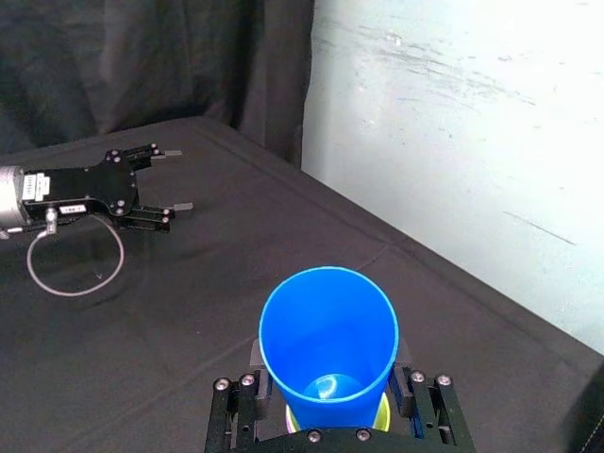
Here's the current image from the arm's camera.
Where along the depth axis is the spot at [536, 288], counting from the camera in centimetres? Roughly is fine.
The z-distance from the camera to the spot at [536, 288] is 67 centimetres.
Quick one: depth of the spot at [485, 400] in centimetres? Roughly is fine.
The z-distance from the camera to the spot at [485, 400] is 33 centimetres.
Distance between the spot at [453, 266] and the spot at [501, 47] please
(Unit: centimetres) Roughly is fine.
Going straight from the spot at [453, 266] to the spot at [501, 47] covers 38 centimetres.
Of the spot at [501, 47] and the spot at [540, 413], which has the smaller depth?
Comparing the spot at [501, 47] with the spot at [540, 413], the nearer to the camera is the spot at [540, 413].
